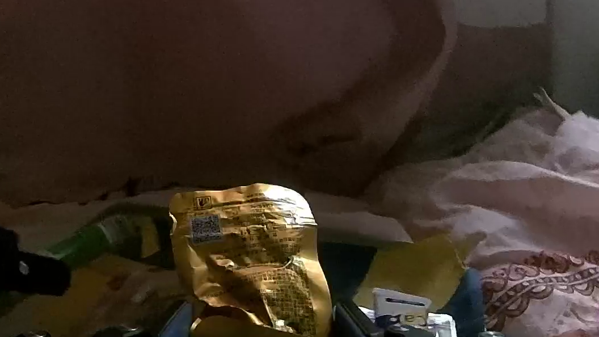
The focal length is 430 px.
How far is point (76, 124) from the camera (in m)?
0.592
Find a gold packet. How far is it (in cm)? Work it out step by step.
Location: (245, 245)
Opposite edges: (179, 274), (317, 257)
Apparent size = sqrt((317 - 179)^2 + (274 - 257)^2) = 139 px
Real size: about 5.2 cm
Distance = focal length * real size / apparent size = 430 * 5.2 / 139 = 16.1 cm
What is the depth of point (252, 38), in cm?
54.9
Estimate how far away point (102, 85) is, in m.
0.591
